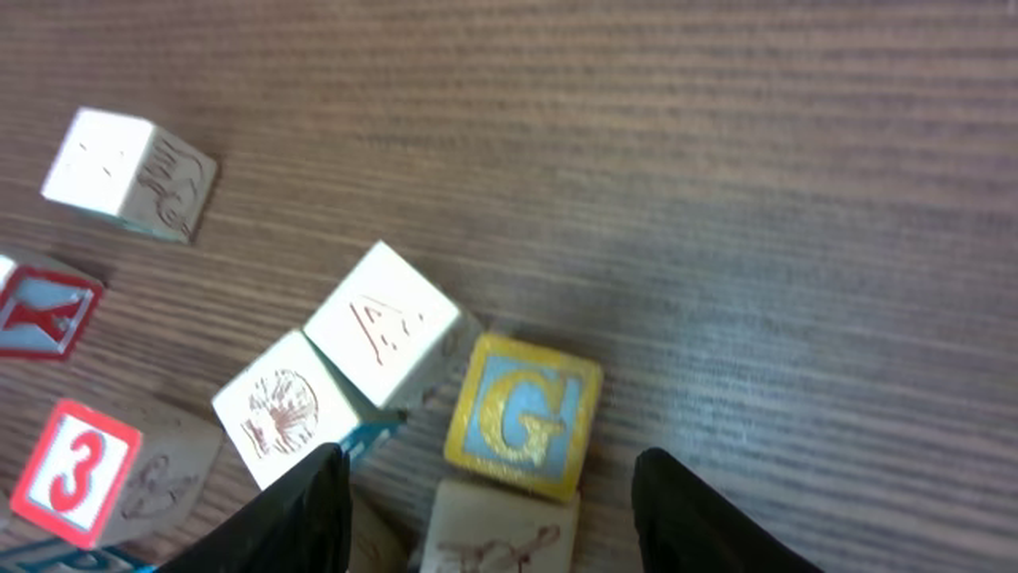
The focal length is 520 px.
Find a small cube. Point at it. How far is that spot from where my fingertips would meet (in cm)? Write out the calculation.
Where the fingertips would meet: at (503, 473), depth ≈ 9.5 cm
Small cube: at (532, 387), depth ≈ 11.5 cm
Ahead = object depth - fingertip depth = 11.5 - 9.5 = 2.0 cm
Right of the fingertips ≈ 0.6 cm
Down from the fingertips ≈ -1.2 cm
Straight-line distance = √(ahead² + right² + down²) = √(2.0² + 0.6² + (-1.2)²) = 2.4 cm
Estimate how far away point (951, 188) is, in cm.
13.8
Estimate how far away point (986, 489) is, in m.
0.121
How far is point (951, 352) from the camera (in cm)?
12.9
